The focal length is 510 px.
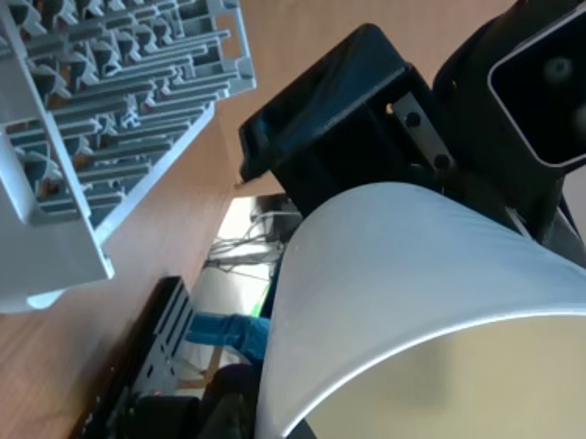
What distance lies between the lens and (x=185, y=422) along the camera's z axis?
414mm

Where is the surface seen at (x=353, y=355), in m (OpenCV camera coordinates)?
(0.007, 0.017, 0.063)

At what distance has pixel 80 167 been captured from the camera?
42.7 cm

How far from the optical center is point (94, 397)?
0.442 meters

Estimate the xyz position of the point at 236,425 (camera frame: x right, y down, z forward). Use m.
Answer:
(-0.009, 0.032, 0.076)

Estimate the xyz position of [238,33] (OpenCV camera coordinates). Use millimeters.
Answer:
(-75, -249, 686)

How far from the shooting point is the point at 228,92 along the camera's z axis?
643 millimetres

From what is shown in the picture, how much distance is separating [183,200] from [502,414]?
2.028 ft

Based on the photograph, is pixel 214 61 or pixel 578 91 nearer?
pixel 578 91

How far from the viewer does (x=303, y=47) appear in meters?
0.804

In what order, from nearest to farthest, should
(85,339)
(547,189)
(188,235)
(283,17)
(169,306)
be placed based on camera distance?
(547,189) → (85,339) → (169,306) → (188,235) → (283,17)

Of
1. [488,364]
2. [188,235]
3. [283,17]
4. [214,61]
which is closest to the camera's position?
[488,364]

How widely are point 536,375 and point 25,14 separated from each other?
16.50 inches

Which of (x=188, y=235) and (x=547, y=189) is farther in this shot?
(x=188, y=235)

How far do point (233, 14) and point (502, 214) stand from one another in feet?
1.937

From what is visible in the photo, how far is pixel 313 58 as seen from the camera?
2.662 ft

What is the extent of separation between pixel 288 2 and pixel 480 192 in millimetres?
669

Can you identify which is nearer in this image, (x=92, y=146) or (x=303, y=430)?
(x=303, y=430)

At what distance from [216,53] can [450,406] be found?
0.589 metres

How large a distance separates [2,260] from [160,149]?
0.593 feet

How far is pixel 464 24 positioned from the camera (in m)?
0.779

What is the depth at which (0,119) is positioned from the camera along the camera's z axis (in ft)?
0.892

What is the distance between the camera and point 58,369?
399mm
